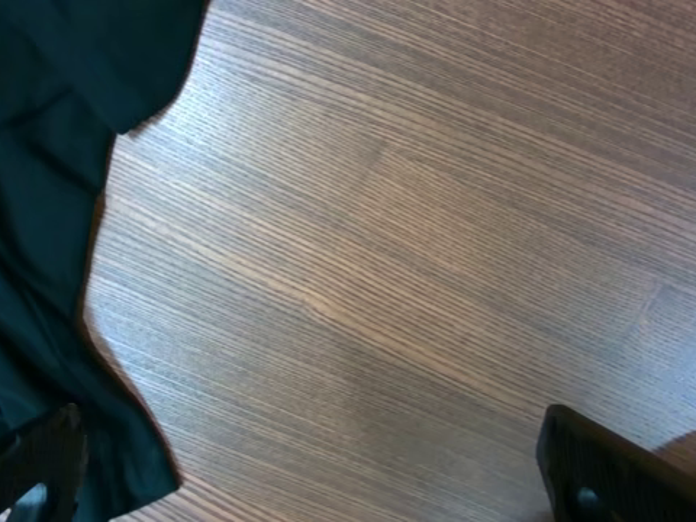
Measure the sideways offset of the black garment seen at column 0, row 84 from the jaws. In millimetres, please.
160 to the left

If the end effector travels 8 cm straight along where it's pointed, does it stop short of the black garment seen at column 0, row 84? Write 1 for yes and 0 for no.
1

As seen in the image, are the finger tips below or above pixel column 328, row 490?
above

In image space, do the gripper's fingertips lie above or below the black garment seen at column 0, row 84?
below

